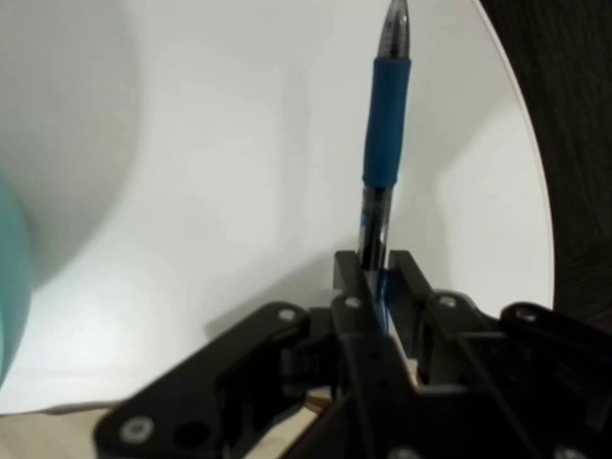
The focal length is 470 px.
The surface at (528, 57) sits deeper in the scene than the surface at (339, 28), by 74 cm.
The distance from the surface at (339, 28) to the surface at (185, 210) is 9 cm.
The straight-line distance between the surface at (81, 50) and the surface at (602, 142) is 108 cm.
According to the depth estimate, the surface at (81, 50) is 17 cm from the camera.
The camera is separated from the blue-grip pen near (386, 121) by 15 cm.
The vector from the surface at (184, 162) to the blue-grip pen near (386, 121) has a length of 9 cm.
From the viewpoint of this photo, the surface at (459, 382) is 10 cm away.
